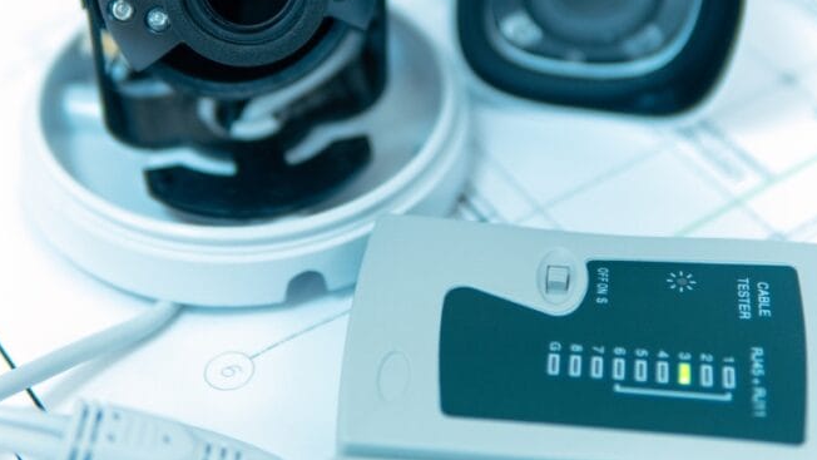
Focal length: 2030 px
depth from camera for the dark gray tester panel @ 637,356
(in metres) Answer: It's 0.420 m away.
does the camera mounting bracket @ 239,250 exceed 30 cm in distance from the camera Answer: yes
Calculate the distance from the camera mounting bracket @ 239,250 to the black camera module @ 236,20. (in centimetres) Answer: Somewhere around 5.2 cm.
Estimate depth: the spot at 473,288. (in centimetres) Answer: It's roughly 43.3 cm from the lens.
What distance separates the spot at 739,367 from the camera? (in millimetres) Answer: 416 mm.
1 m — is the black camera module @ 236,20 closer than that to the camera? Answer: yes
